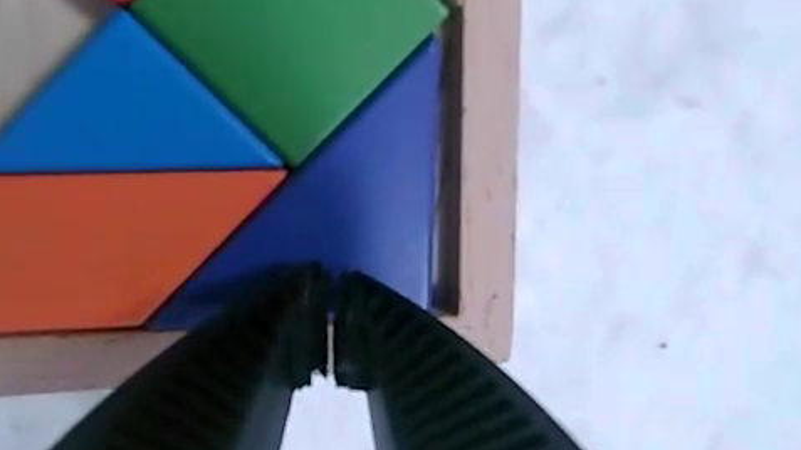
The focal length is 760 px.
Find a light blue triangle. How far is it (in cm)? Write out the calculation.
Location: (121, 108)
Opposite edges: (122, 10), (126, 170)
Size in pixels = √((126 − 122)² + (170 − 10)²) = 160 px
Physical size ≈ 2.3 cm
Depth = focal length × physical size ÷ size in pixels = 760 × 2.3 ÷ 160 = 10.9 cm
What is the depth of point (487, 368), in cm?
10.3
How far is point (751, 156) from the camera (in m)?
0.137
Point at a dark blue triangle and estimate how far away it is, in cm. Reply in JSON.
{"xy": [353, 209], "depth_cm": 12.2}
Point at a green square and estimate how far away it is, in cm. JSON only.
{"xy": [289, 5], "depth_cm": 11.3}
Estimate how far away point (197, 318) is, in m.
0.122
